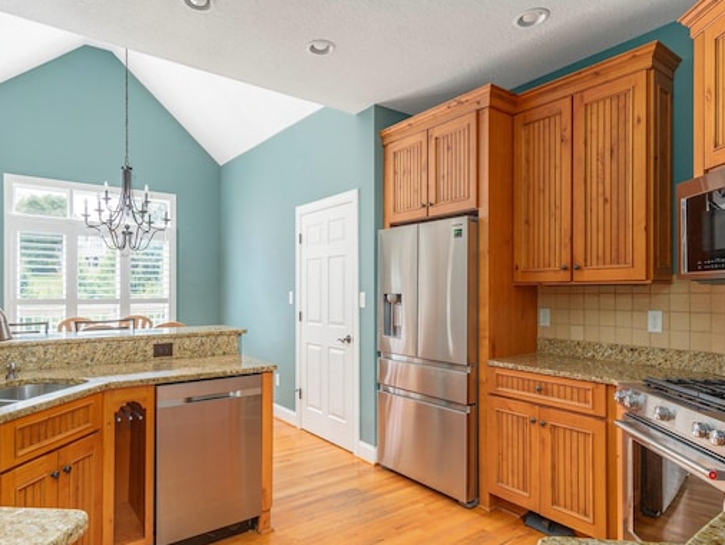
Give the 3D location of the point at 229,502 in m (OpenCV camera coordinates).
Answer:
(-0.69, 1.19, 2.25)

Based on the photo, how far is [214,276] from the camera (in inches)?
242

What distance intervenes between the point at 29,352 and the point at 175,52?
1844 mm

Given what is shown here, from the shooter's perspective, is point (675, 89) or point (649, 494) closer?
point (649, 494)

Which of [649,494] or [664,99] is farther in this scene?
[664,99]

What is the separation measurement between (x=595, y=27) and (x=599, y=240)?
1.14m

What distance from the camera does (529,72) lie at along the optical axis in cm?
309

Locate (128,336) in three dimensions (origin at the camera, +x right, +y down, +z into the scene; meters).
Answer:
(-1.34, 0.37, 2.49)

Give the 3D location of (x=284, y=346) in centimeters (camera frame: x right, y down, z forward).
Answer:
(-82, 78, 464)

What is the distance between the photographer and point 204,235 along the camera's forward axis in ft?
20.0

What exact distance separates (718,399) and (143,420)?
93.6 inches

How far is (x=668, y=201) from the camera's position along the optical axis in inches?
96.7

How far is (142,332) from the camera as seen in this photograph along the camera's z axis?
270 centimetres

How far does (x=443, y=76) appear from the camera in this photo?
10.1ft

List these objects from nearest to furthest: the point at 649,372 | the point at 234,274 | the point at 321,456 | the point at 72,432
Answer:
the point at 72,432
the point at 649,372
the point at 321,456
the point at 234,274

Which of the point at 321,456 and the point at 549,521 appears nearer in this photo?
the point at 549,521

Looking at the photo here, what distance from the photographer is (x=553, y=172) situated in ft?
8.95

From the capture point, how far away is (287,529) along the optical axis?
2.40 meters

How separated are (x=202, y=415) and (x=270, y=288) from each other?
286cm

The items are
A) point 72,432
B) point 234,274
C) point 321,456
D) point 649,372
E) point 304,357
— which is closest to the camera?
point 72,432

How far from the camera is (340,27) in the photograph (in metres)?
2.45

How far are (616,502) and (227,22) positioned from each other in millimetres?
3062

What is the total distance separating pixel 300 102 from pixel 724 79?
3212 mm
